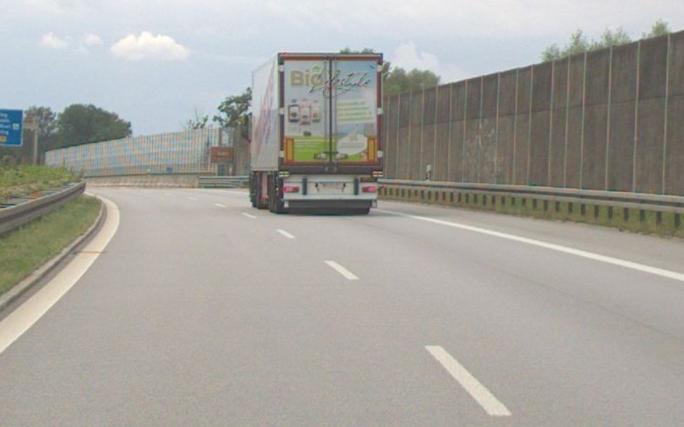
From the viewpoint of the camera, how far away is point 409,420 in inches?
663

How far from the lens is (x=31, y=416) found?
665 inches

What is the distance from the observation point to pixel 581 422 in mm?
16647

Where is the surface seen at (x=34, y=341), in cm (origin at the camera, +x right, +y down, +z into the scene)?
(-240, 100, 2338)

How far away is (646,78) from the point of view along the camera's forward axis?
7389 cm

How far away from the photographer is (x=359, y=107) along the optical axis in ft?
239

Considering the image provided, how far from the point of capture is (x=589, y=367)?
20801 millimetres

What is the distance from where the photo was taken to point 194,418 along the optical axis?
16.8 meters

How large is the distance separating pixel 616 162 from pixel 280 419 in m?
61.7

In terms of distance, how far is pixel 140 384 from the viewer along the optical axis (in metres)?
19.3

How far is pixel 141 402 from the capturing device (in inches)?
700

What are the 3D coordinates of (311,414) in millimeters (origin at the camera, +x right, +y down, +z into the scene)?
(-173, 1145, 17214)

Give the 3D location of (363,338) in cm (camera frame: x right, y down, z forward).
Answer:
(17, 99, 2389)

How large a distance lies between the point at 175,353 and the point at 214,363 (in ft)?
3.57
